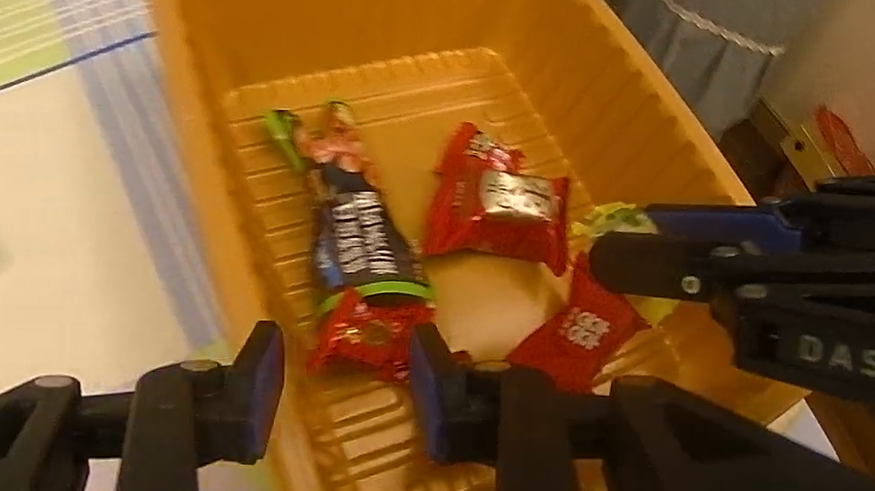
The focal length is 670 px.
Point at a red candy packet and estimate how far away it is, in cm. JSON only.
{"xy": [492, 208], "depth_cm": 26.7}
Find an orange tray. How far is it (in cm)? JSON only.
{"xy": [433, 31], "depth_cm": 35.1}
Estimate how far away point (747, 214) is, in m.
0.179
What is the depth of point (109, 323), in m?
0.251
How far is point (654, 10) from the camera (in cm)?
116.7
